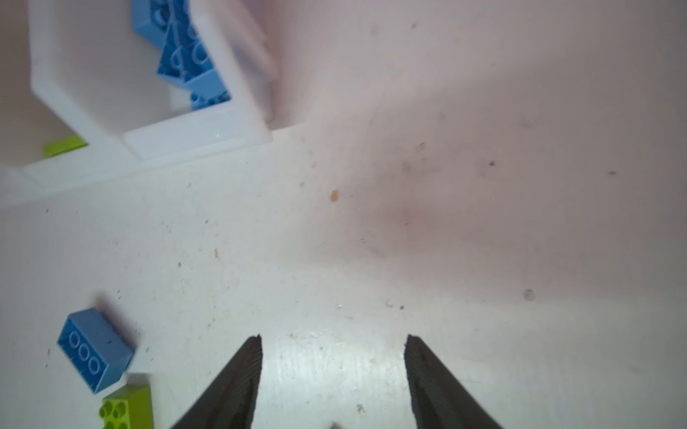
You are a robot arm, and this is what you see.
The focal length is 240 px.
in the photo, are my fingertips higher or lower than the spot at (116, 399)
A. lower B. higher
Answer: B
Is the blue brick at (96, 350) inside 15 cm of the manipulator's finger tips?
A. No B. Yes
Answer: A
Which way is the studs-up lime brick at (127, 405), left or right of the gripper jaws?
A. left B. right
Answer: A
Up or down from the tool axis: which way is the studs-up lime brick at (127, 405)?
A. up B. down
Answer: B
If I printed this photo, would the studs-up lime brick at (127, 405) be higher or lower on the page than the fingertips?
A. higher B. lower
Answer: B
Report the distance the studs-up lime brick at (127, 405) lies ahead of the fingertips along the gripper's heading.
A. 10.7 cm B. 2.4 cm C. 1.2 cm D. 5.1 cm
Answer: D
